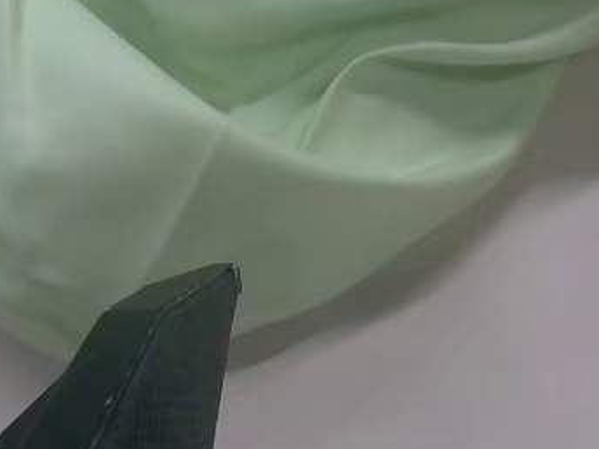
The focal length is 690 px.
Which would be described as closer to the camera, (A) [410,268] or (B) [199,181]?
(B) [199,181]

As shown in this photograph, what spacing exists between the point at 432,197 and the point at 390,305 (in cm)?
4.1

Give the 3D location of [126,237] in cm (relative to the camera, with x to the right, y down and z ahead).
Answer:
(-3.2, 0.3, 13.4)

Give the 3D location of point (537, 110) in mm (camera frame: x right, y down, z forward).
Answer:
(60, -29, 168)

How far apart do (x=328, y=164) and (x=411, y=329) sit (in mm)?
67

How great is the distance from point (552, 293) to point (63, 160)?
122 millimetres

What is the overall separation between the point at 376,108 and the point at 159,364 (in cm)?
10.5

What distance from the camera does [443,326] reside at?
18.1 cm

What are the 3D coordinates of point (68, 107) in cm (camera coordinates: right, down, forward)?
(-4.0, -2.1, 12.9)

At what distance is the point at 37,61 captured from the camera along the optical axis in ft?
0.434

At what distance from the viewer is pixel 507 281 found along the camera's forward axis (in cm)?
18.1

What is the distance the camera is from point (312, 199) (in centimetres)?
13.8

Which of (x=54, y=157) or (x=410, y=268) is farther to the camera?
(x=410, y=268)

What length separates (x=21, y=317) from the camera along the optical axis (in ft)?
0.471

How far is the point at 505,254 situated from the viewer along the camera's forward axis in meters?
0.184

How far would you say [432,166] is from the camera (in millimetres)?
161

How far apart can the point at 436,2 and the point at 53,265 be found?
10.5cm

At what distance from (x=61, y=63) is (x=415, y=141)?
0.257 ft

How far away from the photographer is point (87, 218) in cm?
13.2

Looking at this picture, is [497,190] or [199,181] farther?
[497,190]

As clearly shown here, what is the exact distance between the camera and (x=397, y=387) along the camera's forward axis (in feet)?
0.579
